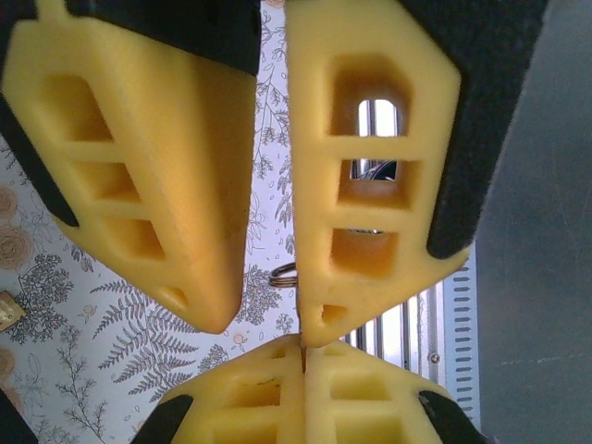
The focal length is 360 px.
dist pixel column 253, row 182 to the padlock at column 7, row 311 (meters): 0.247
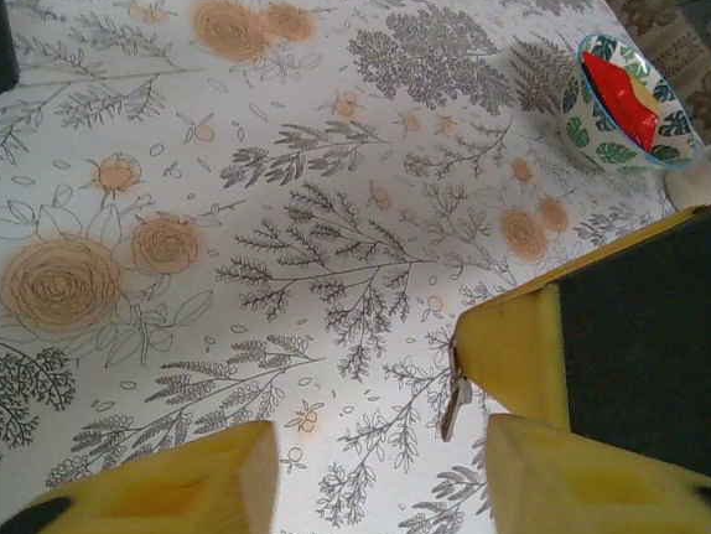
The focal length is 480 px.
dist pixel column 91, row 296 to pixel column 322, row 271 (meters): 0.101
